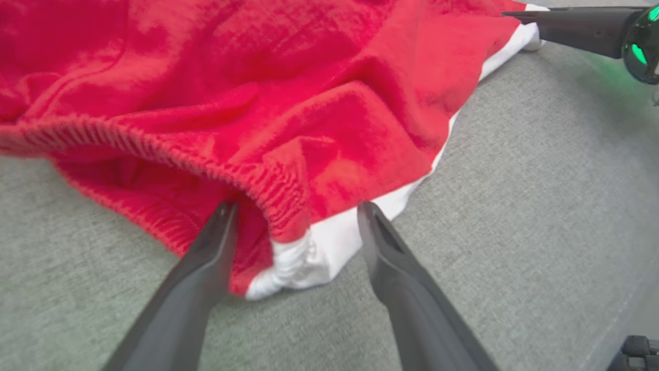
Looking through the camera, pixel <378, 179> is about 136 mm away.
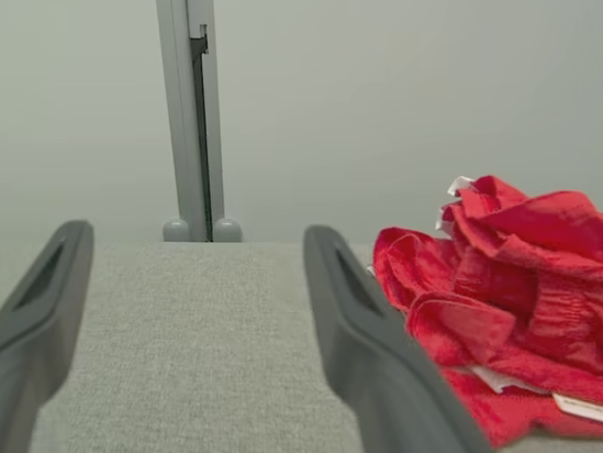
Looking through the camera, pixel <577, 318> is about 273 mm away.
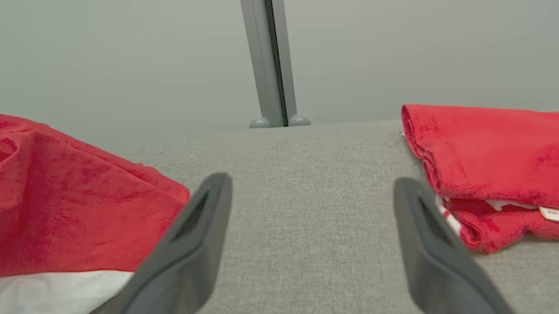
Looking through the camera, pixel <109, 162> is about 261 mm away.
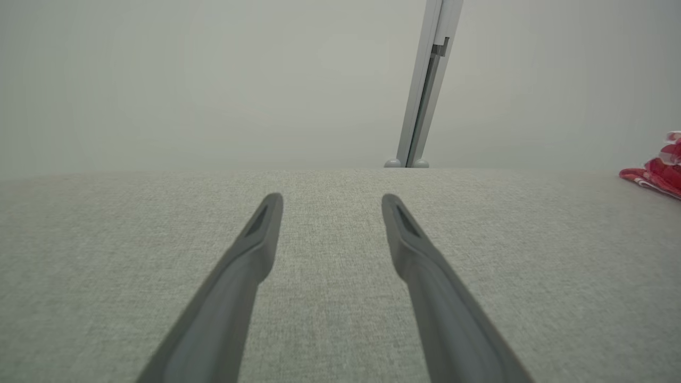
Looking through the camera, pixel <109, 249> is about 171 mm away.
